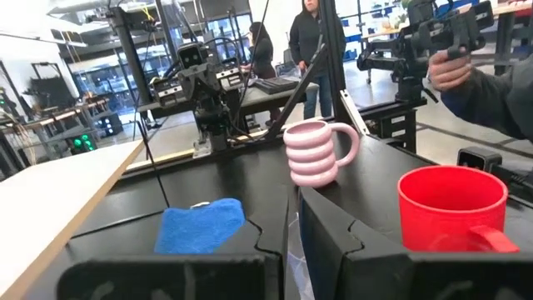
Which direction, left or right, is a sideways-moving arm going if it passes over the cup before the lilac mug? Left
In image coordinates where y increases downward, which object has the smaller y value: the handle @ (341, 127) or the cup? The handle
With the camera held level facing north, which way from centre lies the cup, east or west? East
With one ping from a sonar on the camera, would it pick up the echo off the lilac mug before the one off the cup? No
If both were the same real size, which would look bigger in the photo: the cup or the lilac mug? The cup
